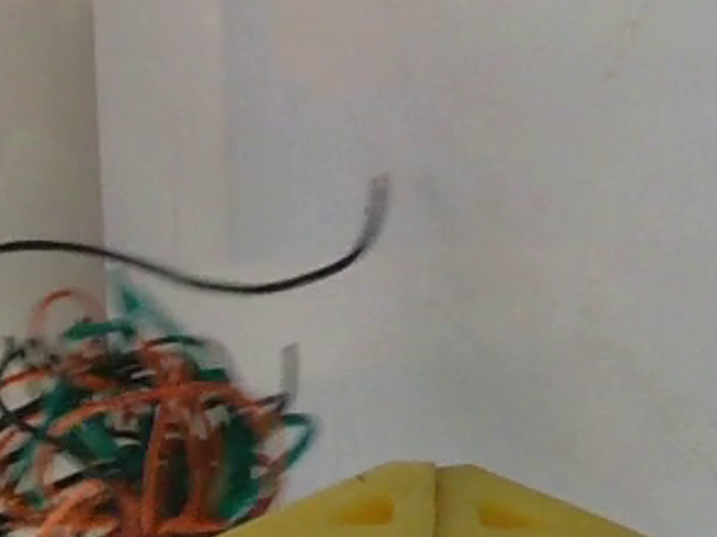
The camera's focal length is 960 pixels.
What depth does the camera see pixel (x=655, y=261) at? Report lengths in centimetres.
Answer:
18 cm
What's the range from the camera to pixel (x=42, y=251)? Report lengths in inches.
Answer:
31 in
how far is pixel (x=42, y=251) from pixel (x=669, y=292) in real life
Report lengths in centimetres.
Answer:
68 cm
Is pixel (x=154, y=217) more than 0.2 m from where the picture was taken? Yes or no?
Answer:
yes
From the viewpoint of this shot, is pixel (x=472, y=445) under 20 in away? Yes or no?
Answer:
yes
